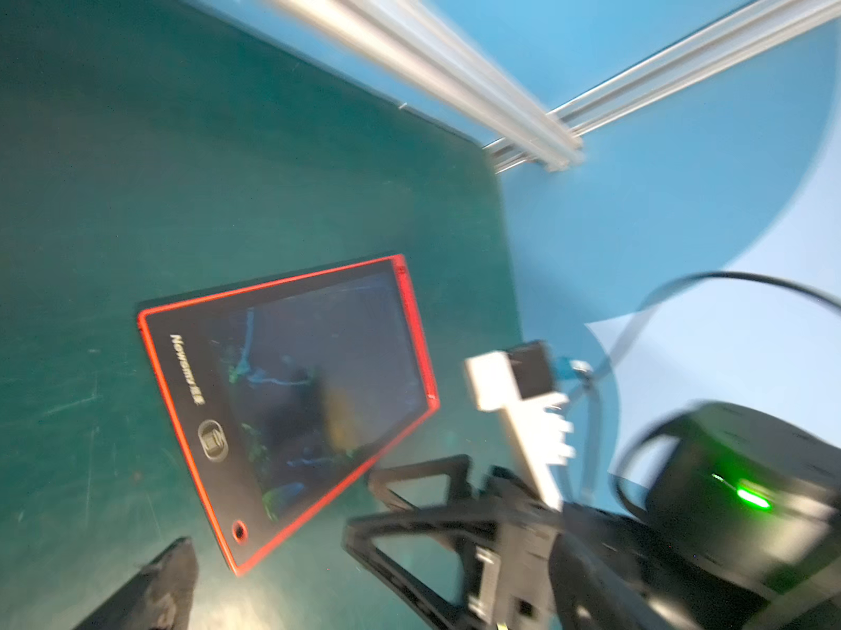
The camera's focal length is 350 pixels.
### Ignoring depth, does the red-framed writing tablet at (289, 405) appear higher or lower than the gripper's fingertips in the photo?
higher

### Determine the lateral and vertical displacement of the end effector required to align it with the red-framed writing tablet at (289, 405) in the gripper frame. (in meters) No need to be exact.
left by 0.05 m, down by 0.05 m

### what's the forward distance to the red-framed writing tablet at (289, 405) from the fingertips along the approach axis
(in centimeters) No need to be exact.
12 cm

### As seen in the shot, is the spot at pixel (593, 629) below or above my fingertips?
below

